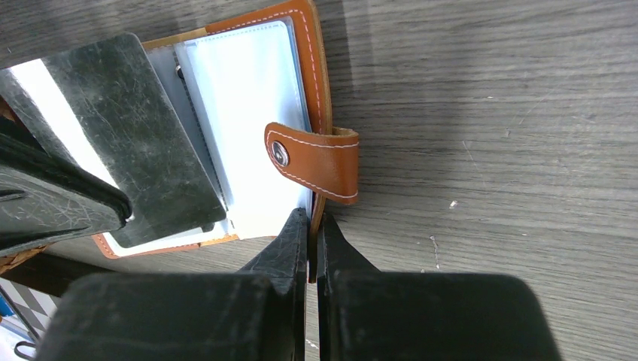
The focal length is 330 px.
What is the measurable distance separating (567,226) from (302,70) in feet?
0.349

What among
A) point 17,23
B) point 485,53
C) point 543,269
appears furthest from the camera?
point 17,23

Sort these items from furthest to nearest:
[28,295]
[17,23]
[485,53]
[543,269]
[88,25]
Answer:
1. [28,295]
2. [17,23]
3. [88,25]
4. [543,269]
5. [485,53]

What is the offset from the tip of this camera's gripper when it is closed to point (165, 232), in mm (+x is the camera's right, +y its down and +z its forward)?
(-71, 7, 5)

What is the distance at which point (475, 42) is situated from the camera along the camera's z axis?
9.8 cm

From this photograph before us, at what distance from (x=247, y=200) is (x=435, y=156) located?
8.5 cm

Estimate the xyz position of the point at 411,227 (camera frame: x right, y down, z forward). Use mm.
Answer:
(38, 19, 137)

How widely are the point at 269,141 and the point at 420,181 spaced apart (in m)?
0.059

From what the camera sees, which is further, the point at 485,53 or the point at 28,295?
the point at 28,295

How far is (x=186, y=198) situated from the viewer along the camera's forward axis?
5.83 inches

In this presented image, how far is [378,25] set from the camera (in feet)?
0.352

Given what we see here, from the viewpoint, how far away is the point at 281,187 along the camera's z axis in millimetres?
145

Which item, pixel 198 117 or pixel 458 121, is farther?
pixel 198 117

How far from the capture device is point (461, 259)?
0.134m

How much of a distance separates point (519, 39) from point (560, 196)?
2.10 inches

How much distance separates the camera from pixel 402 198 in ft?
0.435

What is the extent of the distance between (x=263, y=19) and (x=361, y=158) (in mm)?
63

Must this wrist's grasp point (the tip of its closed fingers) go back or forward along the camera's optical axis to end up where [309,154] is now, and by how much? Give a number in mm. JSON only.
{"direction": "back", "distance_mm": 45}

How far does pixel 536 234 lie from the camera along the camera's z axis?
0.116 m

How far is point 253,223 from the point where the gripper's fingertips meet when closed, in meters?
0.032

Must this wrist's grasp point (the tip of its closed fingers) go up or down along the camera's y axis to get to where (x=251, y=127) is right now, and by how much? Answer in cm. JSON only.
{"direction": "up", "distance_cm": 3.9}

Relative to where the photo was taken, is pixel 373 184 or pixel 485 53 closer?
pixel 485 53

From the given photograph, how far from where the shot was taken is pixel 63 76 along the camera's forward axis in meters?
0.117

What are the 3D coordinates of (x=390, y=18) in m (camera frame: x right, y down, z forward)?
(0.023, -0.053, 0.105)

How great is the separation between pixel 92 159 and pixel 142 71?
46 mm

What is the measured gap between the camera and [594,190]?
4.04 inches

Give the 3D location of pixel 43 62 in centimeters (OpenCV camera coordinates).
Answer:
(-9.9, -4.3, 11.5)
